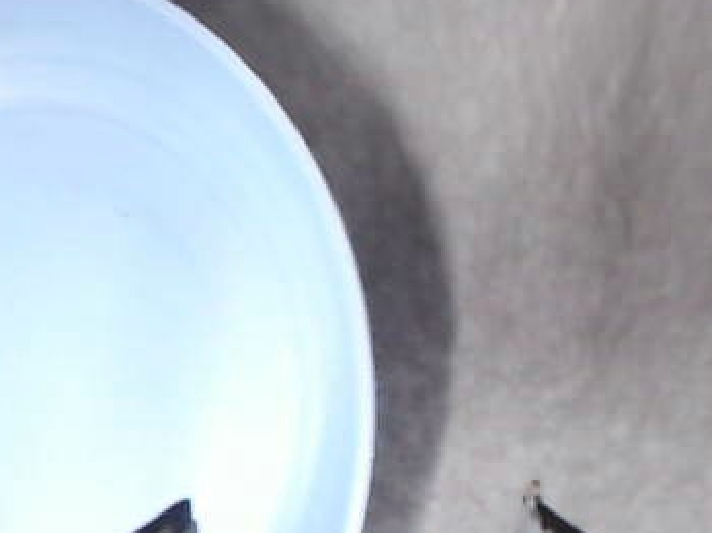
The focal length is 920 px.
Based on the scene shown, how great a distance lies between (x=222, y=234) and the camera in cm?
21.8

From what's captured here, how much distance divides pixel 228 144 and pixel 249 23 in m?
0.029

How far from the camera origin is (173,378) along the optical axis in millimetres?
220

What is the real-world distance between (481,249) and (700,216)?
44 mm

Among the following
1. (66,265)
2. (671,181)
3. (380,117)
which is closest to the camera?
(671,181)

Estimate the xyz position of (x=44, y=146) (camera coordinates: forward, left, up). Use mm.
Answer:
(236, 78, 30)

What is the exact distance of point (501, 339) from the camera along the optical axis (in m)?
0.196

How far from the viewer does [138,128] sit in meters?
0.227

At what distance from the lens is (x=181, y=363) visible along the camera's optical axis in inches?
8.64

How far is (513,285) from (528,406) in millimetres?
26

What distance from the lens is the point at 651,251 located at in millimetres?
189

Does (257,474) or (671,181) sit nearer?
(671,181)

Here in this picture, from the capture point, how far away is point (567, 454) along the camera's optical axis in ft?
0.622

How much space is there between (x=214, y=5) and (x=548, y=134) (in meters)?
0.086

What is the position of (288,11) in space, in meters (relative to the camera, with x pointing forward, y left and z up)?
(0.219, 0.016, 0.058)

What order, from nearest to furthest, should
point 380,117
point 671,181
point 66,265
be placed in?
point 671,181
point 380,117
point 66,265

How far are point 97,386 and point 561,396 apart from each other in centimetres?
11.2

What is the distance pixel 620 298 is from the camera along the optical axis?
18.9 cm

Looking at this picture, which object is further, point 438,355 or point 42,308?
point 42,308

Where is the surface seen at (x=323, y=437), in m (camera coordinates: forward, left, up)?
(0.206, 0.007, -0.039)

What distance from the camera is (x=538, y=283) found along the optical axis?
0.195 meters

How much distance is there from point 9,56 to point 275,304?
0.091 meters

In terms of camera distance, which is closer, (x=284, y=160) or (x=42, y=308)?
(x=284, y=160)
